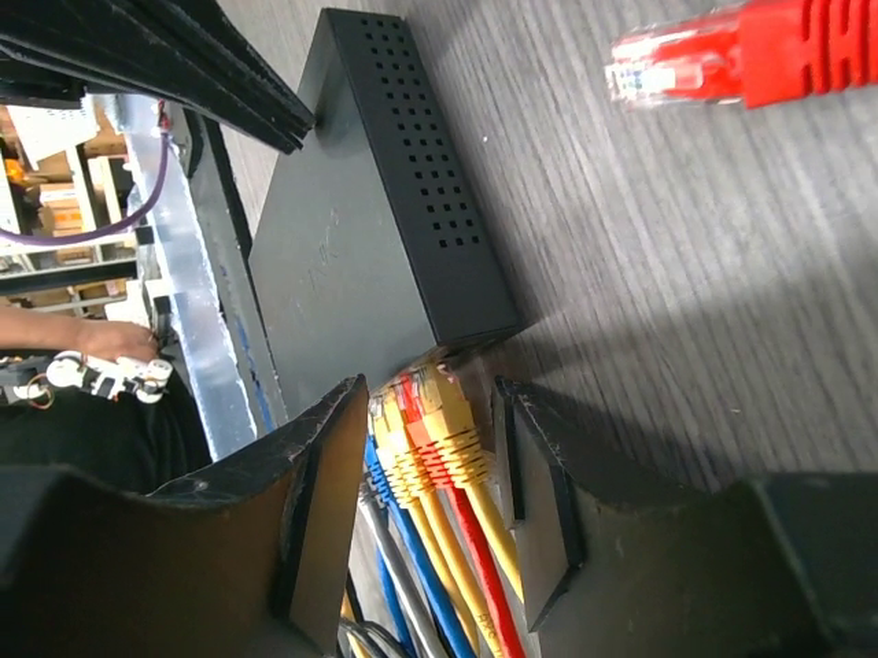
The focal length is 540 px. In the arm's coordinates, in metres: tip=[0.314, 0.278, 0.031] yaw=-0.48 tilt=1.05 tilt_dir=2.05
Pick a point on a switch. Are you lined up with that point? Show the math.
Switch: pixel (371, 233)
Going straight down, the gripper lands at: (430, 393)
Gap right in the image: about -0.018 m
Gap up in the image: about 0.043 m
Image right, in the arm's axes = (cos(yaw), sin(yaw)) = (cos(-0.48), sin(-0.48)) = (0.887, -0.462)
Image up, in the arm's axes = (-sin(yaw), cos(yaw)) = (0.462, 0.887)
Move = gap right * image right + gap up * image up = -0.018 * (0.887, -0.462) + 0.043 * (0.462, 0.887) = (0.004, 0.046) m
Target = tip + move = (0.314, 0.278) + (0.004, 0.046) = (0.318, 0.324) m
Length of the move = sqrt(0.004^2 + 0.046^2) = 0.046 m
Lined up (within 0.02 m)? 0.046 >= 0.02, so no
